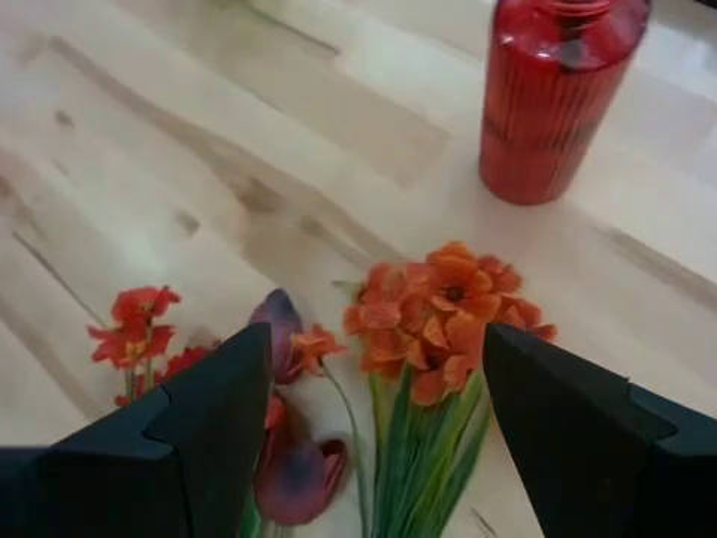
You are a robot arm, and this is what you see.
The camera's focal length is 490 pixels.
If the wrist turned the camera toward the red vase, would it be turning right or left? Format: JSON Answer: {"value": "right"}
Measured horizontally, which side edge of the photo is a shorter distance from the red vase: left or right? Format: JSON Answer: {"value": "right"}
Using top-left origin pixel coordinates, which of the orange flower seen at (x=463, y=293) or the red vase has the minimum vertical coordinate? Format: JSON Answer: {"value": "the red vase"}
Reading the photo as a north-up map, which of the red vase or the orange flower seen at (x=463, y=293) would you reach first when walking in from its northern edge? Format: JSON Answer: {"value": "the red vase"}
